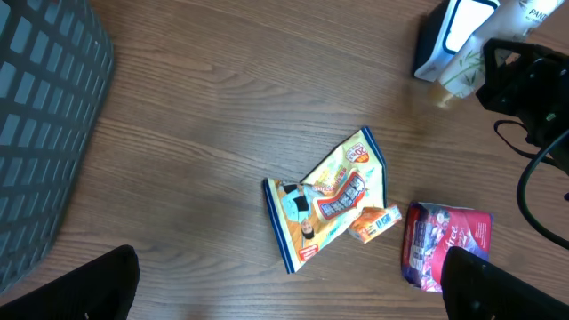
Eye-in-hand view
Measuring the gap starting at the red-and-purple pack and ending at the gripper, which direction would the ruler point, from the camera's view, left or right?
left
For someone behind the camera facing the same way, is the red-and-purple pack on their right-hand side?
yes
